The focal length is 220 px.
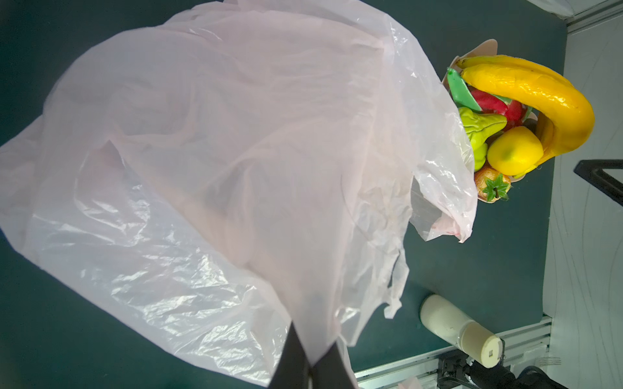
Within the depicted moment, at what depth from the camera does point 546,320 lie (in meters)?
0.568

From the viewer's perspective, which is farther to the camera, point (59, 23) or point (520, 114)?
point (520, 114)

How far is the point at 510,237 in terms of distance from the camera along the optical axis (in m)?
0.507

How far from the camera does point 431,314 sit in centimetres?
41.4

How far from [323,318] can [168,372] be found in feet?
1.093

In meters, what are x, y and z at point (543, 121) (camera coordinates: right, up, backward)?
(0.356, 0.097, -0.329)

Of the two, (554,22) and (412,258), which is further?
(554,22)

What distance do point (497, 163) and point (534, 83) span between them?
0.347ft

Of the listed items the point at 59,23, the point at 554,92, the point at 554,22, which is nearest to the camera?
the point at 59,23

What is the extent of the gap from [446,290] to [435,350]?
11.9 centimetres

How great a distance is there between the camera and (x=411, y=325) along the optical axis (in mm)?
422

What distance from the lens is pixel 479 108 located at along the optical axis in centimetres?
33.1

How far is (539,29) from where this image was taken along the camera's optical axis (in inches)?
19.59

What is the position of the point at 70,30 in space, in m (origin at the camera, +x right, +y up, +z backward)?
(-0.253, 0.158, -0.230)

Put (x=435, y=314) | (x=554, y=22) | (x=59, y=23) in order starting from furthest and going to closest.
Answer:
(x=554, y=22) → (x=435, y=314) → (x=59, y=23)

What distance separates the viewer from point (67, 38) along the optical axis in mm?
229

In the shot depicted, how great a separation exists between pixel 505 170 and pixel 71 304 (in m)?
0.597

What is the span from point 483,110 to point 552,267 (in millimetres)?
521

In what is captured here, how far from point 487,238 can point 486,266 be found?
0.060 meters

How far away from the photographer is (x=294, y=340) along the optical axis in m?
0.075

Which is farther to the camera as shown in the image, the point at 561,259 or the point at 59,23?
the point at 561,259

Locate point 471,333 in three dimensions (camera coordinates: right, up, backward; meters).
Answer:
(0.274, -0.227, -0.366)

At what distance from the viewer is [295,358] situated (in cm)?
6.9
